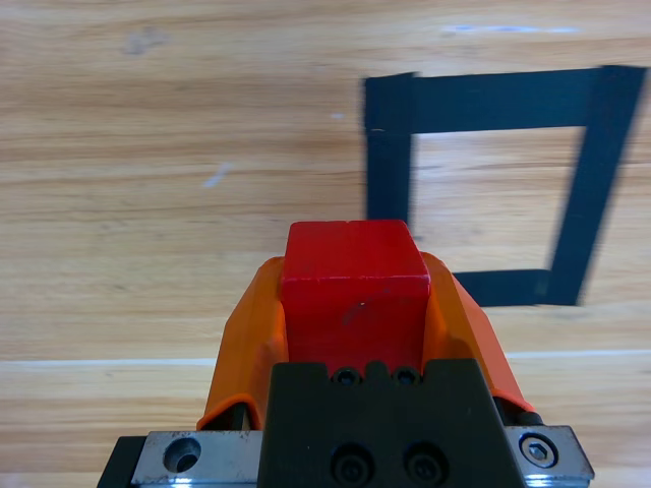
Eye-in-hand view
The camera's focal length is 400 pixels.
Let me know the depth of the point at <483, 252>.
17.4 centimeters.
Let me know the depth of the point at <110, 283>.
18.6 centimeters.
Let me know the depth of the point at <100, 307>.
19.2 centimeters.
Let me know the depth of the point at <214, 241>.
17.5 centimeters.
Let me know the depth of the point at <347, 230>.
12.7 centimeters.
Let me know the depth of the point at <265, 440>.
6.6 centimeters.
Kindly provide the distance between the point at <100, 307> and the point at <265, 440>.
roughly 16.0 centimeters
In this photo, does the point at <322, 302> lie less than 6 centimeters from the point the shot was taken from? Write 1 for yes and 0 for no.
0
